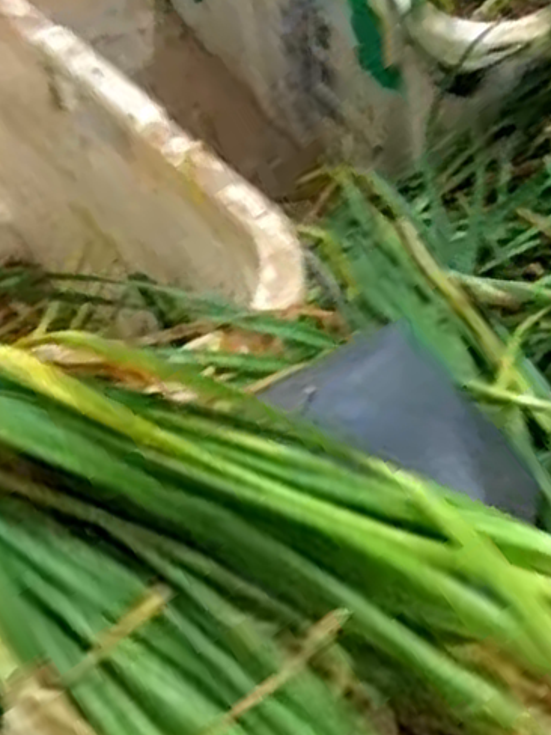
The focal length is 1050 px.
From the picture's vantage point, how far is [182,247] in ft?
2.546

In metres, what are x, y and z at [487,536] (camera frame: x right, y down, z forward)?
(0.071, 0.056, 0.354)

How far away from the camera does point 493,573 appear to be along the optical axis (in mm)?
349

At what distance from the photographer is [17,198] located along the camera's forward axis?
985 mm

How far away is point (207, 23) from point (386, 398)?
0.763 metres

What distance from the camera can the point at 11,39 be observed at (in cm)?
74.0

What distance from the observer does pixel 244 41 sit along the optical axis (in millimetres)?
1036

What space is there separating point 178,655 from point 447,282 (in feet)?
1.238

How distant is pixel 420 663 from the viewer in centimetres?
34.7

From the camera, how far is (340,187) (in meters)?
0.821

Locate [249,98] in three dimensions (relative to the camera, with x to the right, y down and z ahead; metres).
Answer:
(-0.027, -0.274, 1.060)

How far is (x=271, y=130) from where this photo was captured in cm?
103.6

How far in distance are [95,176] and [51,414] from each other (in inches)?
18.05

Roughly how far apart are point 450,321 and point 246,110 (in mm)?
482

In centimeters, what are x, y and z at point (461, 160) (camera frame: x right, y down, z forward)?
(13.9, -15.5, 77.2)

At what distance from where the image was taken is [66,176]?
819 millimetres
